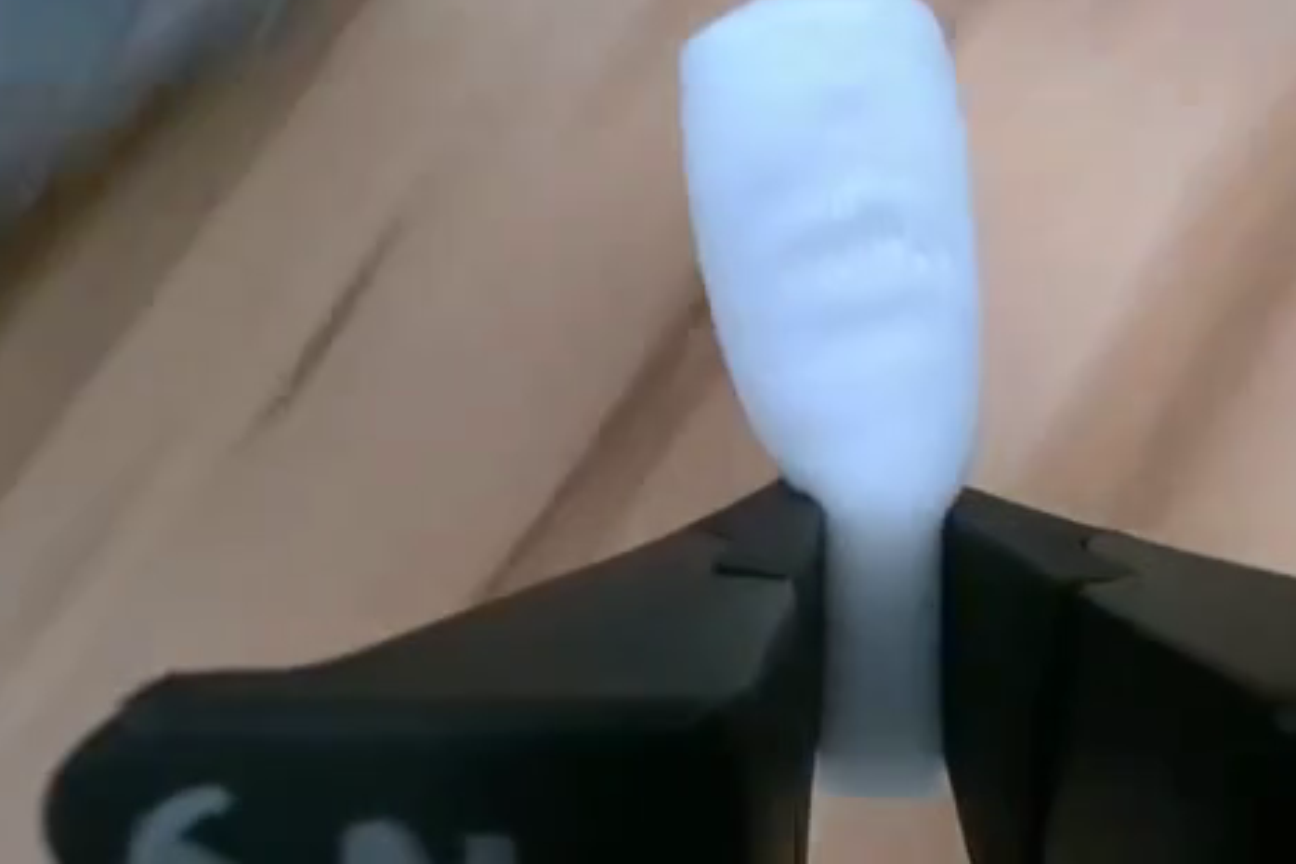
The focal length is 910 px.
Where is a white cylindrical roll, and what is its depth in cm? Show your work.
Pixel: (834, 252)
Endpoints: (743, 405), (979, 379)
Apparent size = √((979 - 743)² + (405 - 379)²) = 237 px
Actual size ≈ 2.5 cm
Distance from the camera = focal length × actual size / apparent size = 910 × 2.5 / 237 = 9.6 cm
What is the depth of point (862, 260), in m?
0.089
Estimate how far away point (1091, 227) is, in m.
0.131
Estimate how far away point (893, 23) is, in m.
0.089
